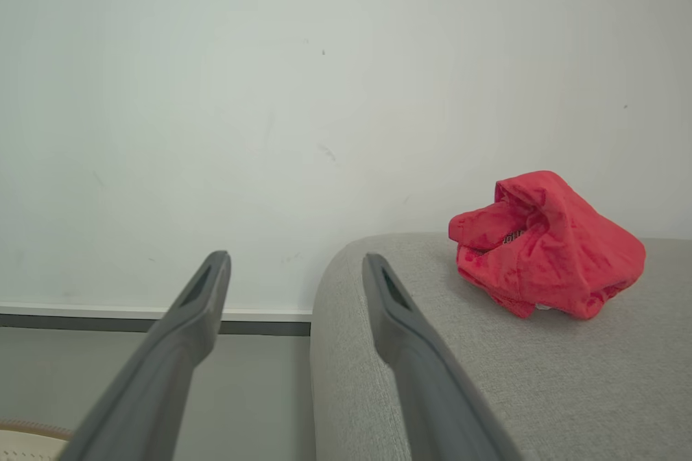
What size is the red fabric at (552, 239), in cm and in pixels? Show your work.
True size ≈ 12.7 cm
Opposite edges: (500, 304), (584, 200)
Apparent size = √((584 - 500)² + (304 - 200)²) = 134 px
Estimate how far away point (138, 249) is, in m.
0.702
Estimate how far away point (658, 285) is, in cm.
35.1
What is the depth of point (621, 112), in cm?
57.8
